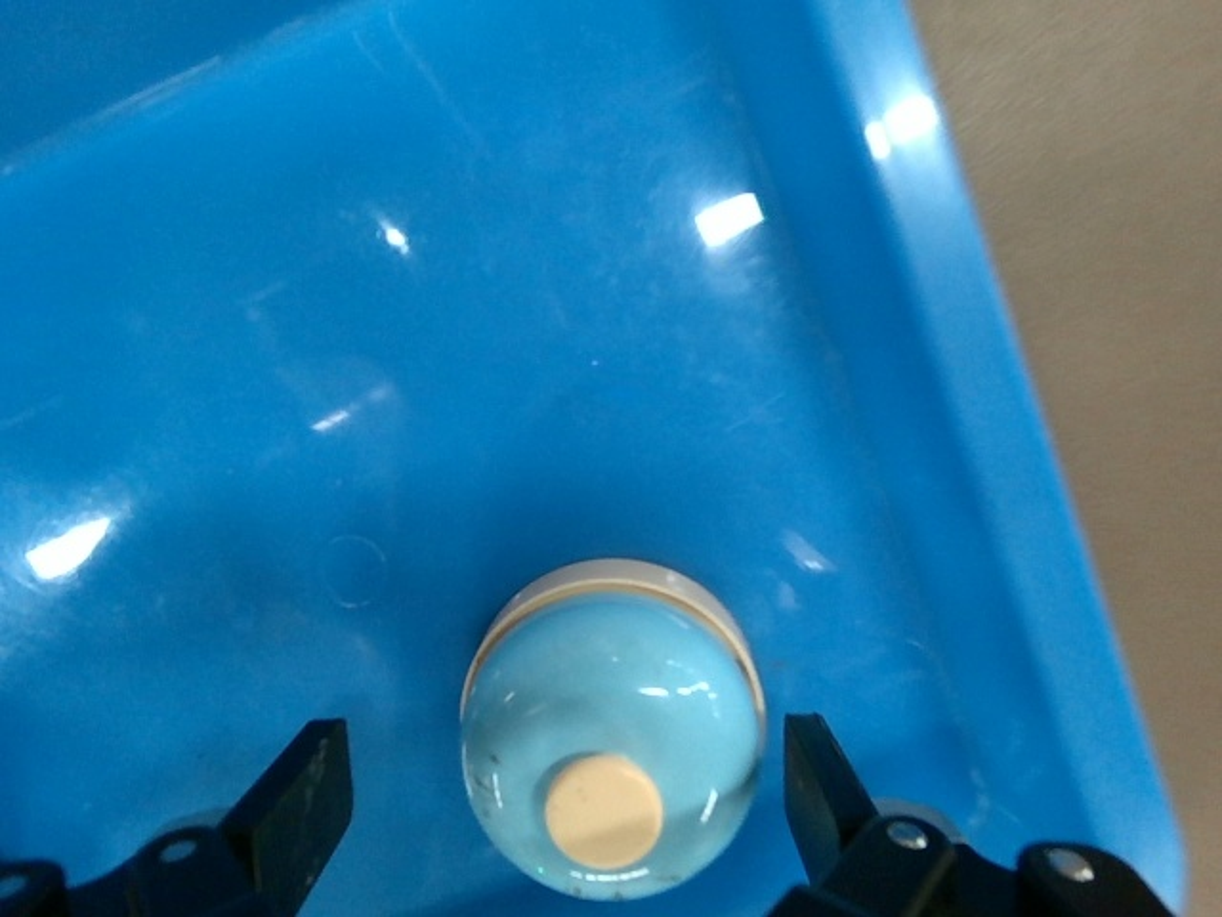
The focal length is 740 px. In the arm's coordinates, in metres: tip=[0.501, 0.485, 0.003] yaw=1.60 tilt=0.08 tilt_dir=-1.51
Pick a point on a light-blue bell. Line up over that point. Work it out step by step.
Light-blue bell: at (613, 747)
Spot straight below the gripper: (566, 730)
Error right in the image ≈ 0.012 m
Error up in the image ≈ 0.012 m, ignoring height (the point only appears below the landing spot because of the viewpoint)
Image right, in the arm's axes = (cos(yaw), sin(yaw)) = (cos(1.60), sin(1.60)) = (-0.029, 1.000)
Image up, in the arm's axes = (-sin(yaw), cos(yaw)) = (-1.000, -0.029)
Move = error right × image right + error up × image up = 0.012 × (-0.029, 1.000) + 0.012 × (-1.000, -0.029) = (-0.012, 0.012) m
Goal = tip + move = (0.501, 0.485) + (-0.012, 0.012) = (0.489, 0.497) m
Length of the move = √((-0.012)² + 0.012²) = 0.017 m
Lined up already (within 0.02 m)? 0.017 < 0.02, so yes
